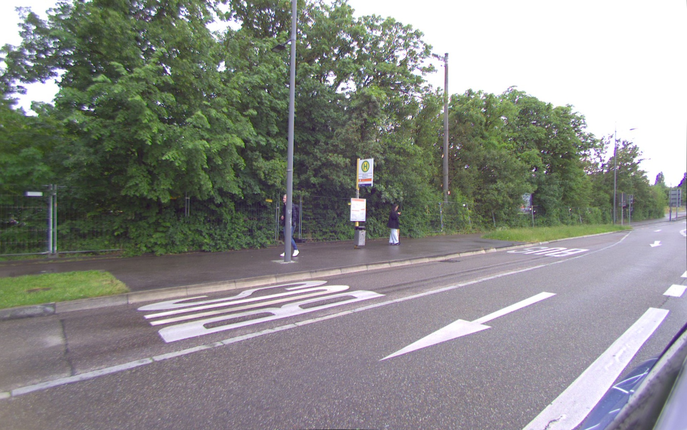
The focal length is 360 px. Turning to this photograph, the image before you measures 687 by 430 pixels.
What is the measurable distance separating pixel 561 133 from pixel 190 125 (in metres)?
35.7

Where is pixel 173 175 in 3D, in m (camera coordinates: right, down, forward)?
(-5.14, -1.05, 11.03)

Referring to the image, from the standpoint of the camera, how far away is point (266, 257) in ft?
36.0

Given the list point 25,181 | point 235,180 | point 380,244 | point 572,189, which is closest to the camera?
point 25,181

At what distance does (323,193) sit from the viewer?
16376 millimetres

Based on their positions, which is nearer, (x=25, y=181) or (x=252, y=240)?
(x=25, y=181)

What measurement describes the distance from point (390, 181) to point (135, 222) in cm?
1162

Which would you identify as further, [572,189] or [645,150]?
[645,150]

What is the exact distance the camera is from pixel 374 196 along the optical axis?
1792cm

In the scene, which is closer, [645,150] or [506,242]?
[506,242]

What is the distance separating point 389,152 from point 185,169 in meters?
10.4

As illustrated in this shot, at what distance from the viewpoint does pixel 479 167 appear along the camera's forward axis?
1220 inches

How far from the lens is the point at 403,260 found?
11176mm

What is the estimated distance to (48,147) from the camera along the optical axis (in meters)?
11.8

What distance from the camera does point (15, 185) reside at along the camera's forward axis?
961 centimetres

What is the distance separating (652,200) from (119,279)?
8309 centimetres

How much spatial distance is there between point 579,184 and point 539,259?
94.3ft

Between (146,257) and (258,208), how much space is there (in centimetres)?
485

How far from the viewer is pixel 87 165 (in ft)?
30.2

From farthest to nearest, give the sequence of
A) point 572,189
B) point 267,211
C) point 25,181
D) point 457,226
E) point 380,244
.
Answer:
point 572,189 → point 457,226 → point 380,244 → point 267,211 → point 25,181

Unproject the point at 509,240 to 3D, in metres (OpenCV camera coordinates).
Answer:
(8.56, 1.44, 17.83)

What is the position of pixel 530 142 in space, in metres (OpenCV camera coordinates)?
(17.58, -6.03, 32.58)

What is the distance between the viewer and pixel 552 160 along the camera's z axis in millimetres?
34687
